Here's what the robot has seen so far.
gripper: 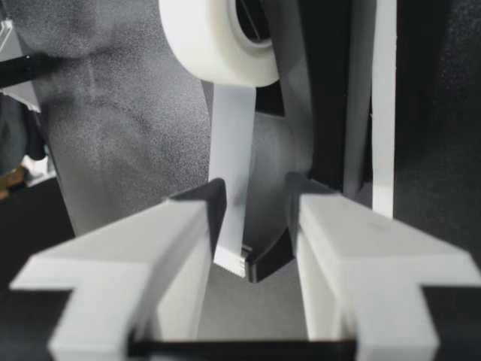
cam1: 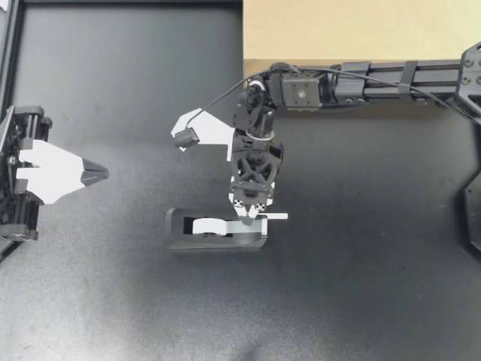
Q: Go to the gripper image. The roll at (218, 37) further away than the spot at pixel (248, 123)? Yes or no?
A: no
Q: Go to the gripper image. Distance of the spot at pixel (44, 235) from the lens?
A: 196.3 cm
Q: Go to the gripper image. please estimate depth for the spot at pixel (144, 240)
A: 7.6 cm
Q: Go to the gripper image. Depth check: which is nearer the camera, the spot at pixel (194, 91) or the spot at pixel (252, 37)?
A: the spot at pixel (252, 37)
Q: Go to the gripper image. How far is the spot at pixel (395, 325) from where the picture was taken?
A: 5.5 cm
